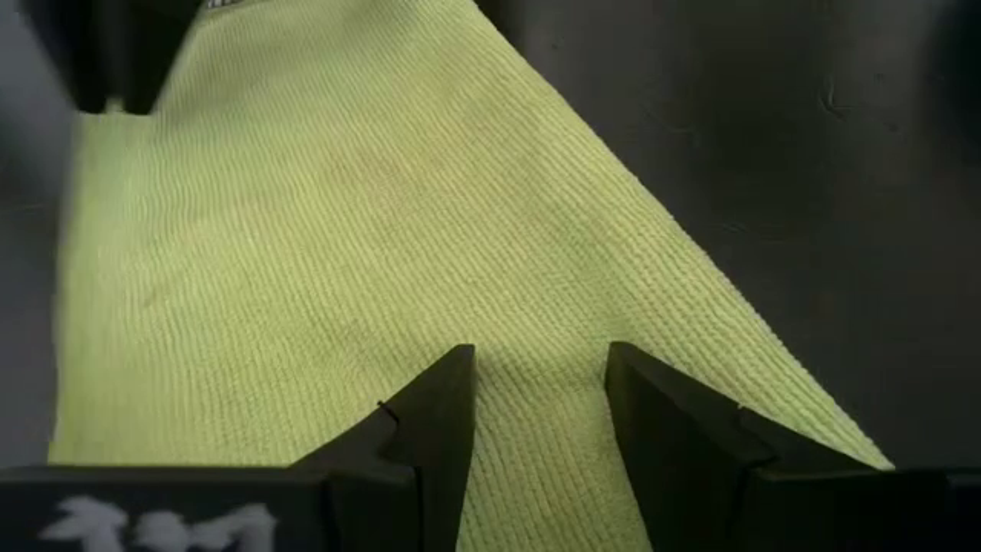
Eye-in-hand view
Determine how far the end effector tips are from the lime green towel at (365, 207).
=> 72 millimetres
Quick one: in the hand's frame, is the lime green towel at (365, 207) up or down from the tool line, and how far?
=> up 24 millimetres
